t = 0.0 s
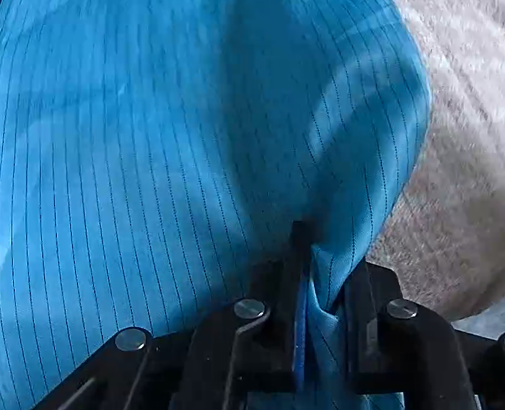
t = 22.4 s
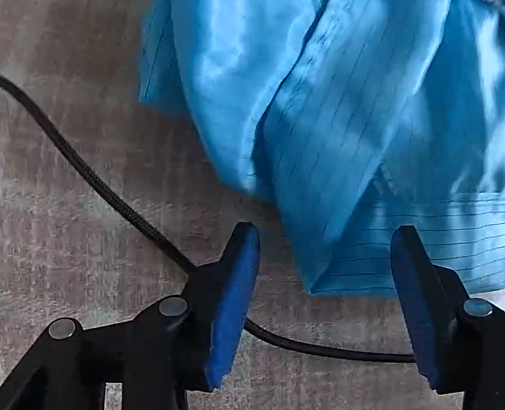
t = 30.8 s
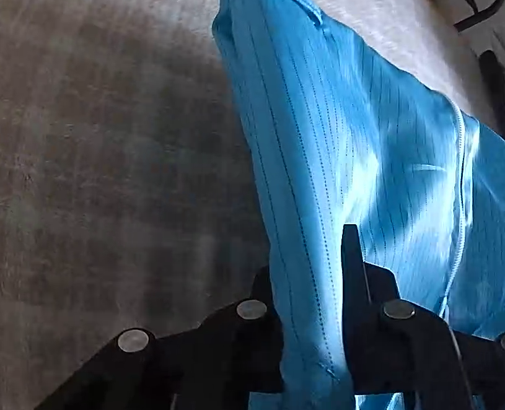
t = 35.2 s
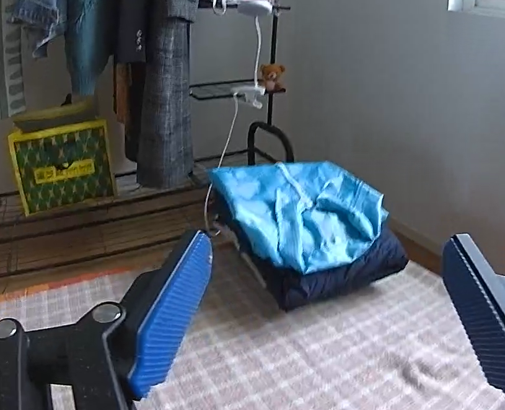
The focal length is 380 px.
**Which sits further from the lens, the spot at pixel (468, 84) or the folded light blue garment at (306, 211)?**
The spot at pixel (468, 84)

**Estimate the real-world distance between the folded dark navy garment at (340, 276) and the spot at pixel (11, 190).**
1.196 meters

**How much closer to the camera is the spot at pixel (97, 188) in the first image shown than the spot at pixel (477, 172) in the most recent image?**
0.950 meters

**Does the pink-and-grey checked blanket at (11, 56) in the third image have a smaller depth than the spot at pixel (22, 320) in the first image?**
No

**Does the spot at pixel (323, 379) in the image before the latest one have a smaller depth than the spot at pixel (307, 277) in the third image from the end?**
Yes

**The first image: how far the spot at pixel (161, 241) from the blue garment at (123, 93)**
0.060 meters

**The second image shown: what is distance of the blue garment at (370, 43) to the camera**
0.117 meters

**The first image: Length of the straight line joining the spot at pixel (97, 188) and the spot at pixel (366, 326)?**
0.096 meters

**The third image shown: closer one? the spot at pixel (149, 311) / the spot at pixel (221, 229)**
The spot at pixel (149, 311)

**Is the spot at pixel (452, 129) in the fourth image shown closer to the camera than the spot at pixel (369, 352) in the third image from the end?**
No

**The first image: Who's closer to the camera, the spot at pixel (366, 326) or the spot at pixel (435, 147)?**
The spot at pixel (366, 326)

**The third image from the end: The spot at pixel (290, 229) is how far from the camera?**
0.123 meters

